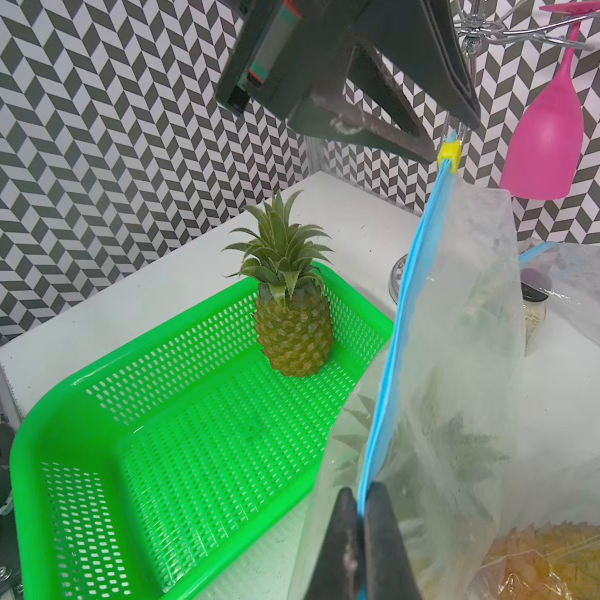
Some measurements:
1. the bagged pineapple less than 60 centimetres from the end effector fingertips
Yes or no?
Yes.
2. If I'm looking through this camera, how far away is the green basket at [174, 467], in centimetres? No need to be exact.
Approx. 39 centimetres.
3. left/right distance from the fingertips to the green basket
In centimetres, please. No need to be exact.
19 centimetres to the left.
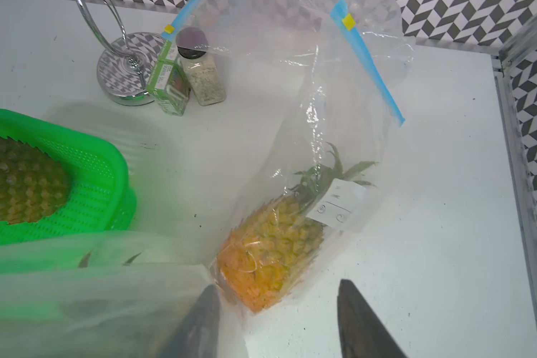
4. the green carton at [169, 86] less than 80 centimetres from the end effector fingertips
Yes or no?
Yes.
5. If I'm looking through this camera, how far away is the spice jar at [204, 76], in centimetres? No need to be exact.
Approx. 37 centimetres.
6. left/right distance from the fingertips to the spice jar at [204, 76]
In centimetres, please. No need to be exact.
9 centimetres to the left.
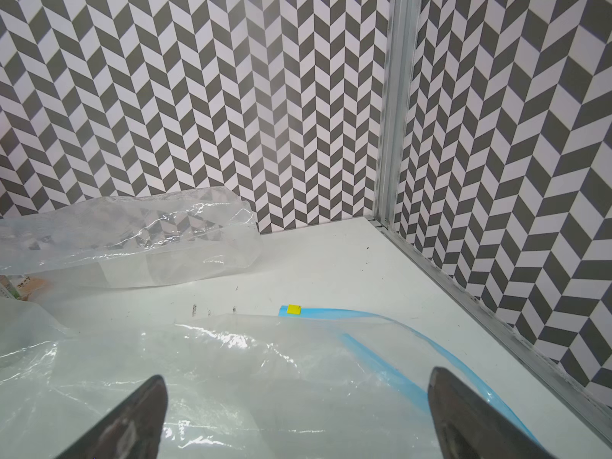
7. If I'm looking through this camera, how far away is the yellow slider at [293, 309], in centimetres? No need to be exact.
Approx. 30 centimetres.
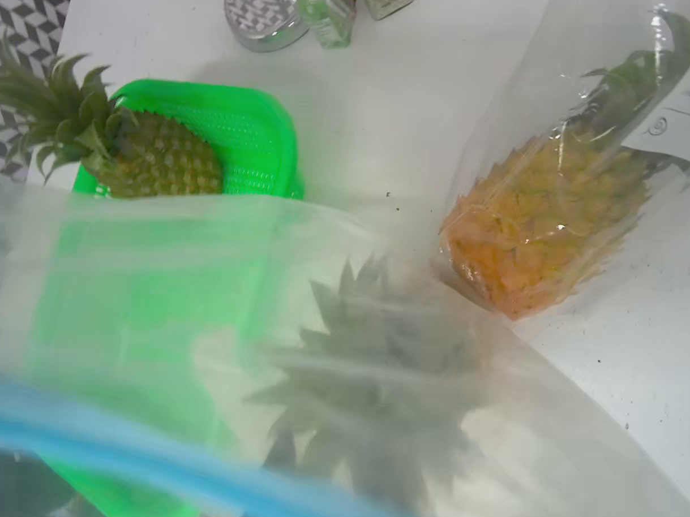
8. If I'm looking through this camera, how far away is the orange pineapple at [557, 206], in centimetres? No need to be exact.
Approx. 22 centimetres.
